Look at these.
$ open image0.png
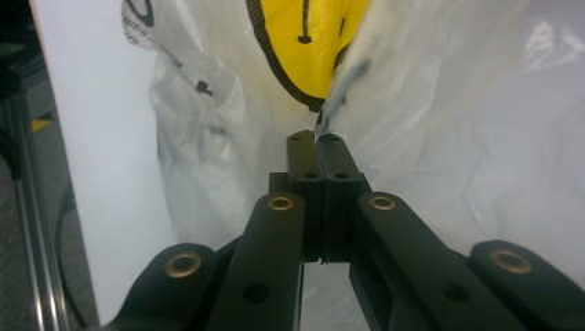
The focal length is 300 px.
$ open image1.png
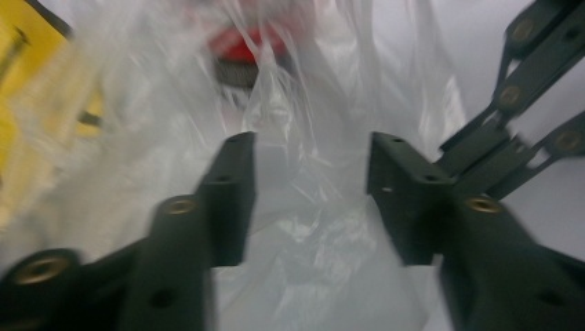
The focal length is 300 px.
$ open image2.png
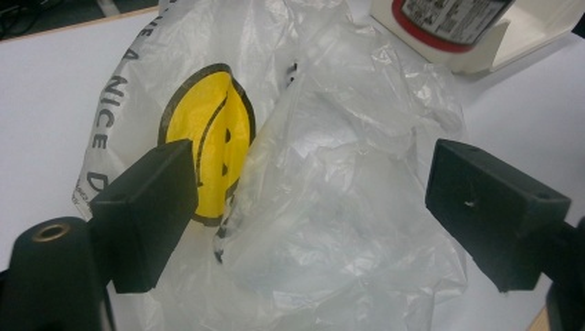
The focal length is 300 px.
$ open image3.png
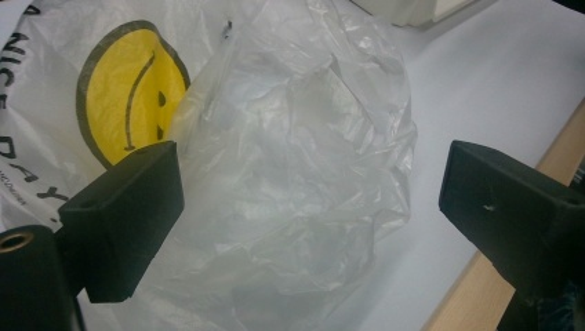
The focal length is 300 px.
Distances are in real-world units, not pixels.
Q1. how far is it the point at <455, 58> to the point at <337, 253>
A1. My estimate is 34.0 cm.

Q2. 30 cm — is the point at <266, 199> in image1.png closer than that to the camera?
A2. Yes.

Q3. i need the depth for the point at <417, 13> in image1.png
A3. 23.3 cm from the camera.

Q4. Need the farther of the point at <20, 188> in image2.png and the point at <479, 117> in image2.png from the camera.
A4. The point at <479, 117> in image2.png, I'd say.

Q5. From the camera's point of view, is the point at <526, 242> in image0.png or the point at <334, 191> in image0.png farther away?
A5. I think the point at <526, 242> in image0.png.

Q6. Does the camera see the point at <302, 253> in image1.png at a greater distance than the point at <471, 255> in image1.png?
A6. Yes.

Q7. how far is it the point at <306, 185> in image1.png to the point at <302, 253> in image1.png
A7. 3.8 cm

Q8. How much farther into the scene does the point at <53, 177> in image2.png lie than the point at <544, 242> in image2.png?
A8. That's about 17.4 cm.

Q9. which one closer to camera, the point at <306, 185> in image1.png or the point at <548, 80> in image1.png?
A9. The point at <548, 80> in image1.png is in front.

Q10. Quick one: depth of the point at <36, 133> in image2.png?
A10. Maybe 26.7 cm.

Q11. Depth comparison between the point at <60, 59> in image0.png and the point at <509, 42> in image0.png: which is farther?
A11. The point at <60, 59> in image0.png, it's more distant.

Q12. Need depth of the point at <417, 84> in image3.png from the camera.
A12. It's 34.1 cm away.

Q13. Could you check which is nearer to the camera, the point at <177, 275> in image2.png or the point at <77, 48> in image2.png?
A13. The point at <177, 275> in image2.png is nearer the lens.

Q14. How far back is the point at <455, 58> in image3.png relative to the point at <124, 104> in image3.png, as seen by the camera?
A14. Approximately 18.2 cm.

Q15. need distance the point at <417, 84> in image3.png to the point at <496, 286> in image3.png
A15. Around 21.7 cm, point to point.

